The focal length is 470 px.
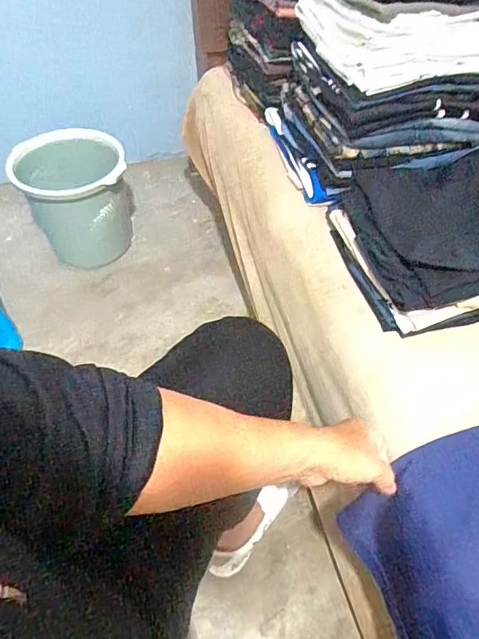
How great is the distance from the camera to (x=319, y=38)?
66.3 cm

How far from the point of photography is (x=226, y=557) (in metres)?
0.741

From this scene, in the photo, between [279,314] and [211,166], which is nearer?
[279,314]

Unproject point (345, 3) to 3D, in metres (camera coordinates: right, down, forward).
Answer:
(0.142, -0.425, 0.597)

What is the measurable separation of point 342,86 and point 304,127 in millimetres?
135

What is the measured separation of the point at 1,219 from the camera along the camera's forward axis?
50.87 inches

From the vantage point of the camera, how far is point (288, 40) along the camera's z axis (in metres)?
0.778

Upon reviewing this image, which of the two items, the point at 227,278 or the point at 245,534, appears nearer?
the point at 245,534

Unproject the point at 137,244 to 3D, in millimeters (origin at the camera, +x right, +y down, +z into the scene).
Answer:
(-264, -199, 1252)

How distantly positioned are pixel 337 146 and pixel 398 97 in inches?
4.54

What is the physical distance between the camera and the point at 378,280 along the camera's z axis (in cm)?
63.1

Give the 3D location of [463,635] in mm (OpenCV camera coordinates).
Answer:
(231, 323, 484)

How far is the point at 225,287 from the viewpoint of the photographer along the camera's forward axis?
3.718ft

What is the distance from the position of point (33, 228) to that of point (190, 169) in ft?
1.496

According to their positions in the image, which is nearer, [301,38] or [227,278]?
[301,38]

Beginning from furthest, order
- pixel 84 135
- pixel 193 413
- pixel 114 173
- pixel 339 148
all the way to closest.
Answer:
pixel 84 135 > pixel 114 173 > pixel 339 148 > pixel 193 413

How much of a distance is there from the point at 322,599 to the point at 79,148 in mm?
1030

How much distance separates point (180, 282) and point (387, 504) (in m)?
0.755

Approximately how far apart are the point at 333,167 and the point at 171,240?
2.050ft

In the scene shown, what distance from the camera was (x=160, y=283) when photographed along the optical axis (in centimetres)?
116.8

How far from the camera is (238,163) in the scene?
913 mm

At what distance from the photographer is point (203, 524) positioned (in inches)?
18.51

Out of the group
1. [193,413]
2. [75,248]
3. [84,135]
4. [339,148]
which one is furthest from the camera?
[75,248]
